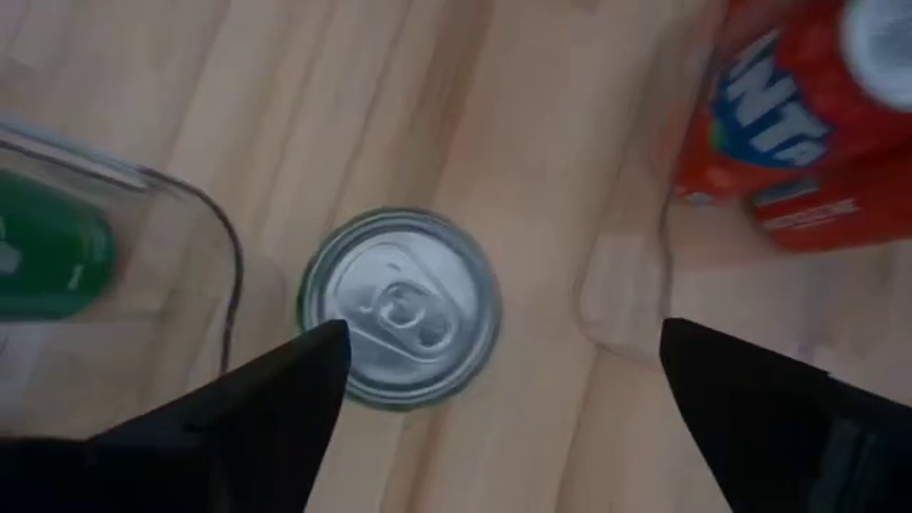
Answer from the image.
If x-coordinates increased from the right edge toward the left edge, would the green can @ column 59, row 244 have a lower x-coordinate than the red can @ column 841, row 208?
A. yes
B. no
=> B. no
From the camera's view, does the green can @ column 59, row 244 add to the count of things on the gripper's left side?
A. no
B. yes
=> B. yes
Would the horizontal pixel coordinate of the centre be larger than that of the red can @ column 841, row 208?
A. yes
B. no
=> B. no
